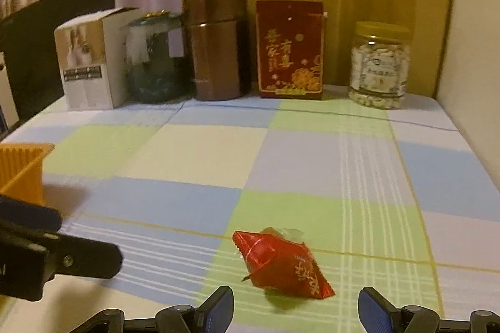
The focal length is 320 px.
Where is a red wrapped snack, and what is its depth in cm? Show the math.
Pixel: (285, 267)
Opposite edges: (275, 291), (290, 240)
Size in pixels = √((290 − 275)² + (291 − 240)²) = 53 px
Actual size ≈ 3.5 cm
Distance from the camera = focal length × actual size ÷ size in pixels = 320 × 3.5 ÷ 53 = 21.1 cm
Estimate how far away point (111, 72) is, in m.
0.476
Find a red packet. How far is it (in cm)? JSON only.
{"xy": [290, 49], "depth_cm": 46.5}
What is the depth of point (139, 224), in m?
0.276
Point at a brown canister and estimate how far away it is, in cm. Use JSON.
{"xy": [219, 45], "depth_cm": 46.5}
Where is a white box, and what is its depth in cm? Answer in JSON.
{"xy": [89, 58], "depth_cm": 44.7}
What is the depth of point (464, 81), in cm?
43.8
